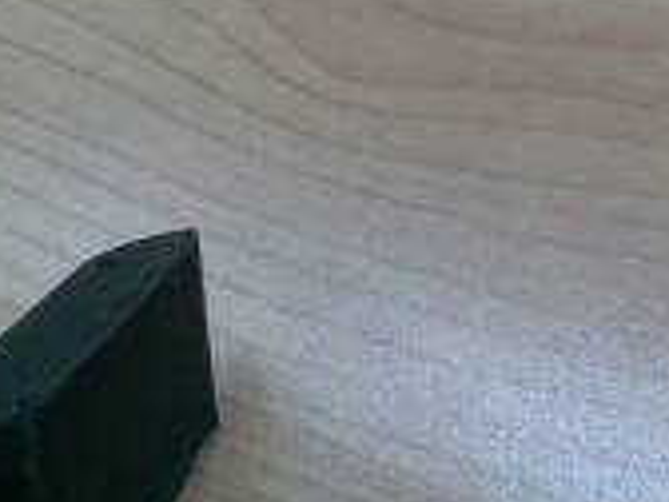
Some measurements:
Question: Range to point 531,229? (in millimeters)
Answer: 112 millimeters

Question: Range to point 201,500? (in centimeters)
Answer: 10 centimeters

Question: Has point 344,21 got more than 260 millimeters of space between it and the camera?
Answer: no

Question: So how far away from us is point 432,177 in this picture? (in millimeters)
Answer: 118 millimeters

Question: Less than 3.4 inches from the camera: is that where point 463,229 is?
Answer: no

